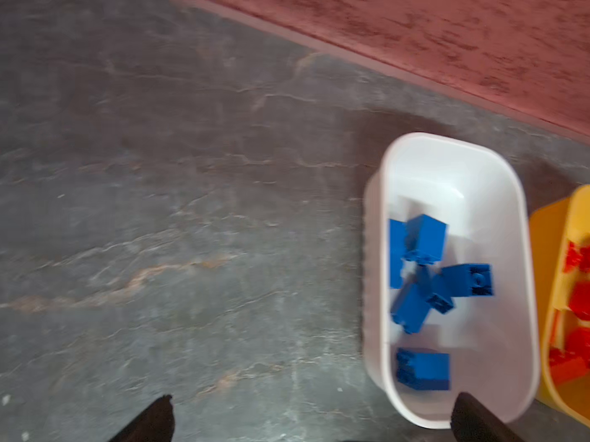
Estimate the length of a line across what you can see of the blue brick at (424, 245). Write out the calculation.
Actual span ≈ 4.8 cm
Edges: (424, 264), (426, 215)
Span in pixels = sqrt((426 - 424)^2 + (264 - 215)^2) = 49 px
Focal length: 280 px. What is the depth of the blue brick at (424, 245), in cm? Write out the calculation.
Depth = focal length * actual span / span in pixels = 280 * 4.8 / 49 = 27.4 cm
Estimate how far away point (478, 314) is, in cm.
32.2
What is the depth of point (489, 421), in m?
0.08
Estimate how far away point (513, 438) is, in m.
0.07
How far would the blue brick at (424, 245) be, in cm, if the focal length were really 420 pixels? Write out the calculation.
Depth = focal length * actual span / span in pixels = 420 * 4.8 / 49 = 41.1 cm
